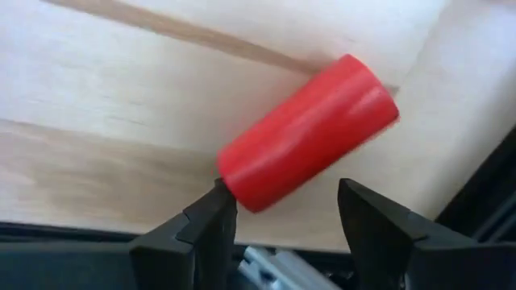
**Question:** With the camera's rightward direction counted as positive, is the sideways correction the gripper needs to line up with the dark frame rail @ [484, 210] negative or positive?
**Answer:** Positive

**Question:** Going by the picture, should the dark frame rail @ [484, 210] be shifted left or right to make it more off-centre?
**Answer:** Right

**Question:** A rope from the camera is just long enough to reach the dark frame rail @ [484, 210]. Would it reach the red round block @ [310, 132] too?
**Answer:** Yes

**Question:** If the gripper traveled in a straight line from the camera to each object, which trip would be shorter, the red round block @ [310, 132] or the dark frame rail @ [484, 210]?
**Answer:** The red round block

